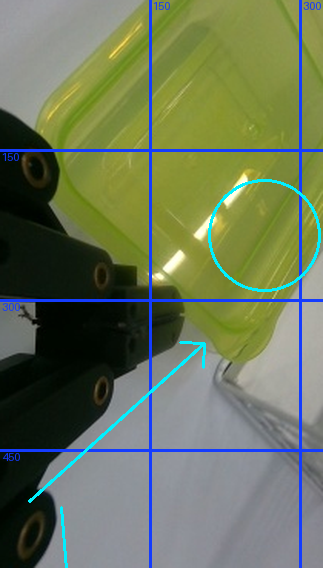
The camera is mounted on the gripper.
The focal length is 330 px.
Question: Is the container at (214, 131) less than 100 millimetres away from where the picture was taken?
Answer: no

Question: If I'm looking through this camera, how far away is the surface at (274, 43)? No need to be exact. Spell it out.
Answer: one hundred eighty-nine millimetres

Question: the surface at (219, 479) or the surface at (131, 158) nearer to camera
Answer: the surface at (131, 158)

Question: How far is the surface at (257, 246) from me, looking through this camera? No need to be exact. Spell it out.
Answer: one hundred ninety-one millimetres

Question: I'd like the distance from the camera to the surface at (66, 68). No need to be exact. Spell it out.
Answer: one hundred thirty-five millimetres

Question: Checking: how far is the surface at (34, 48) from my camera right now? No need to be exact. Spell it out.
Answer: one hundred thirty-two millimetres

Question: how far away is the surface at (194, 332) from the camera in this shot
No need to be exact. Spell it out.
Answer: one hundred seventy-nine millimetres

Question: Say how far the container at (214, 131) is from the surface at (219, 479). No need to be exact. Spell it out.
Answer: one hundred ninety-five millimetres

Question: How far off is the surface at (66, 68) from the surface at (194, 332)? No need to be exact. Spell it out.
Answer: one hundred thirty-four millimetres

